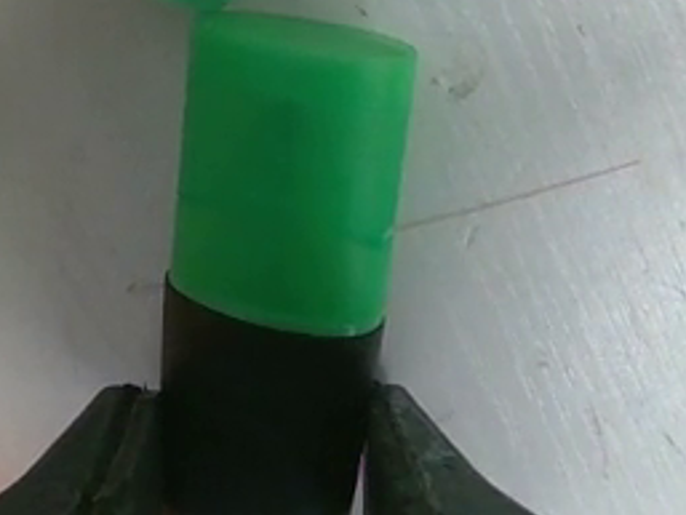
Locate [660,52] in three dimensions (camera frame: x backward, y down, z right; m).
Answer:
(-0.131, -0.023, 0.035)

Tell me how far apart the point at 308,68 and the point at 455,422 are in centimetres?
5.8

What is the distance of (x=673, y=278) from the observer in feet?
0.46

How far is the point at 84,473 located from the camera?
10.7 cm

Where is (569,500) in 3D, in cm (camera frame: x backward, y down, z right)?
(-15.4, 3.2, 3.0)

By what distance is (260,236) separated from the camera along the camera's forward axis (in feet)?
0.40

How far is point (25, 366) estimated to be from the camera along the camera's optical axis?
0.16m

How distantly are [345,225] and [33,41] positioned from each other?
0.161 ft

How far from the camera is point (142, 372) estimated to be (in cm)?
15.6

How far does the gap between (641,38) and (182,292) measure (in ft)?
0.19

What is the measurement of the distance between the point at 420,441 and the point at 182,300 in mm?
31

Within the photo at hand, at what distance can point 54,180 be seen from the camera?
14.8 cm

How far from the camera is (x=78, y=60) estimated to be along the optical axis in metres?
0.14

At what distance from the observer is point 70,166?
147 millimetres

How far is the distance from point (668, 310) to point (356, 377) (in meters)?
0.04

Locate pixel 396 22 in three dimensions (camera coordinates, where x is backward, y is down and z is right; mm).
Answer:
(-134, -27, 6)

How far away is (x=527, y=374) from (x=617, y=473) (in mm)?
18

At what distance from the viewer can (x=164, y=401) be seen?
0.13 meters
